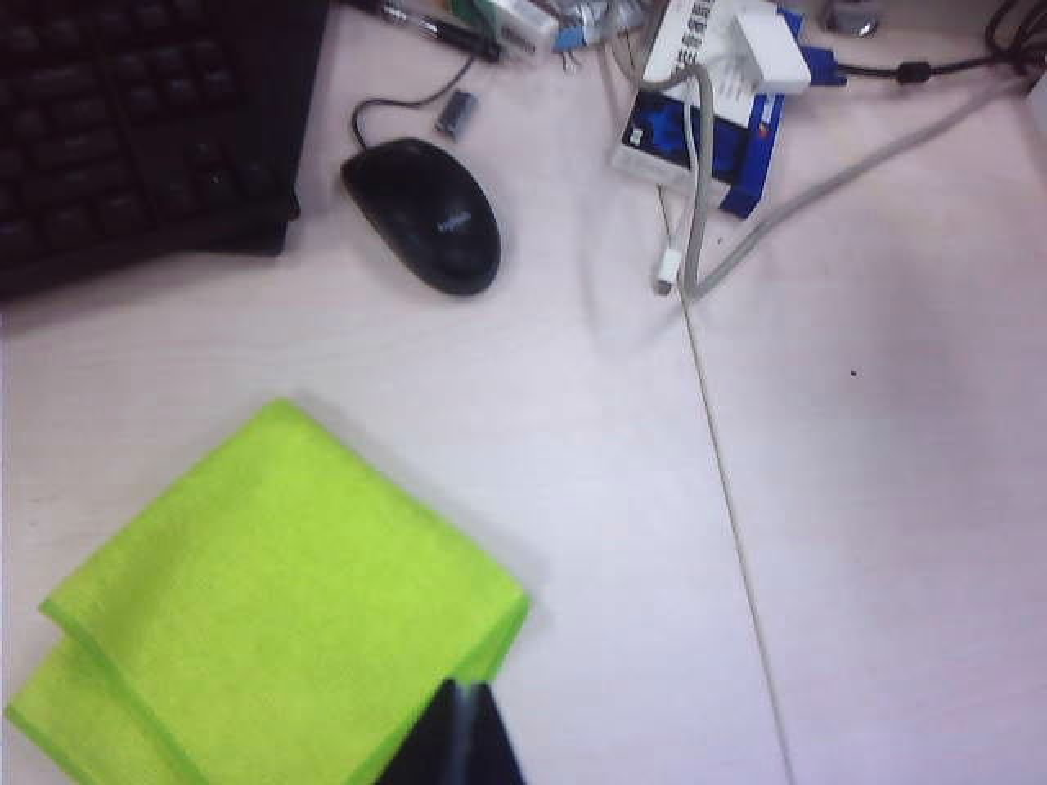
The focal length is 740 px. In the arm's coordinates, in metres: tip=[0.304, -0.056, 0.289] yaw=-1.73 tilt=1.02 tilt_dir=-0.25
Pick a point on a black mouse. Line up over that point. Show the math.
Black mouse: at (422, 215)
Where the gripper would land: (422, 771)
Gap right in the image: about -0.025 m
Gap up in the image: about 0.263 m
Image right, in the arm's axes = (cos(yaw), sin(yaw)) = (cos(-1.73), sin(-1.73)) = (-0.159, -0.987)
Image up, in the arm's axes = (-sin(yaw), cos(yaw)) = (0.987, -0.159)
Move = gap right * image right + gap up * image up = -0.025 * (-0.159, -0.987) + 0.263 * (0.987, -0.159) = (0.264, -0.017) m
New position = tip + move = (0.304, -0.056) + (0.264, -0.017) = (0.568, -0.073) m
Length of the move = sqrt(0.264^2 + (-0.017)^2) = 0.265 m
Lined up to begin with (within 0.02 m)? 0.265 >= 0.02, so no
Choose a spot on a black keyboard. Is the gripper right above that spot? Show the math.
Black keyboard: at (139, 133)
Where the gripper would land: (422, 771)
Gap right in the image: about -0.167 m
Gap up in the image: about 0.279 m
Image right, in the arm's axes = (cos(yaw), sin(yaw)) = (cos(-1.73), sin(-1.73)) = (-0.159, -0.987)
Image up, in the arm's axes = (-sin(yaw), cos(yaw)) = (0.987, -0.159)
Move = gap right * image right + gap up * image up = -0.167 * (-0.159, -0.987) + 0.279 * (0.987, -0.159) = (0.302, 0.120) m
New position = tip + move = (0.304, -0.056) + (0.302, 0.120) = (0.606, 0.064) m
Length of the move = sqrt(0.302^2 + 0.120^2) = 0.325 m
Lined up (within 0.02 m)? 0.325 >= 0.02, so no
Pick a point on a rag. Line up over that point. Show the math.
Rag: at (270, 614)
Where the gripper would land: (422, 771)
Gap right in the image: about -0.070 m
Gap up in the image: about 0.058 m
Image right, in the arm's axes = (cos(yaw), sin(yaw)) = (cos(-1.73), sin(-1.73)) = (-0.159, -0.987)
Image up, in the arm's axes = (-sin(yaw), cos(yaw)) = (0.987, -0.159)
Move = gap right * image right + gap up * image up = -0.070 * (-0.159, -0.987) + 0.058 * (0.987, -0.159) = (0.068, 0.060) m
New position = tip + move = (0.304, -0.056) + (0.068, 0.060) = (0.372, 0.004) m
Length of the move = sqrt(0.068^2 + 0.060^2) = 0.091 m
Lined up to begin with (within 0.02 m)? 0.091 >= 0.02, so no
